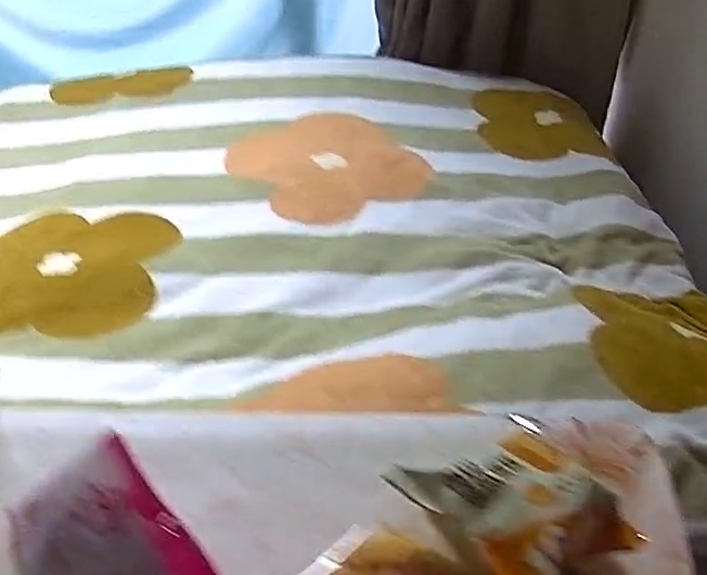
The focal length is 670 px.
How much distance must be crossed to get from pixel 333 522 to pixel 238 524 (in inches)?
1.97

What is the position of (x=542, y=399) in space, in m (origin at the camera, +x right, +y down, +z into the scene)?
(0.173, 0.095, 0.582)

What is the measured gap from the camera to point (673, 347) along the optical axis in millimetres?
637

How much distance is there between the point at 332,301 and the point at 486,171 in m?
0.37

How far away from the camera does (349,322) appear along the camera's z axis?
2.344 ft

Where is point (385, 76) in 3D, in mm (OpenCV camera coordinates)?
(68, -388, 1183)

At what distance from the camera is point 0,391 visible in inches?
23.77

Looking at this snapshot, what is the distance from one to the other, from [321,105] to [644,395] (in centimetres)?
70.4

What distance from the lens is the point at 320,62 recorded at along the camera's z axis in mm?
1210

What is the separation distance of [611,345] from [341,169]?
459 mm

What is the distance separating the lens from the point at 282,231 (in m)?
0.83

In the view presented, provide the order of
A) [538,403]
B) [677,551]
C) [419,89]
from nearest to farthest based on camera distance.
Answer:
[677,551] < [538,403] < [419,89]

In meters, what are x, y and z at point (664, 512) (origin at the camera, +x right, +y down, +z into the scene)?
(0.184, 0.117, 0.338)

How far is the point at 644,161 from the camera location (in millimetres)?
1213

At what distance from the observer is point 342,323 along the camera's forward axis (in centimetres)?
71.4

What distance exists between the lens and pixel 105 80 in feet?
3.77

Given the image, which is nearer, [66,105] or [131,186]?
[131,186]

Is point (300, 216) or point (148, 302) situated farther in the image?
point (300, 216)

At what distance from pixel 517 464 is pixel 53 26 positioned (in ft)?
4.72

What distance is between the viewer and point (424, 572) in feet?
0.95

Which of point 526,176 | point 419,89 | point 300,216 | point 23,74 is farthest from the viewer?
point 23,74

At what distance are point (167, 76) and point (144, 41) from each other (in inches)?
12.80
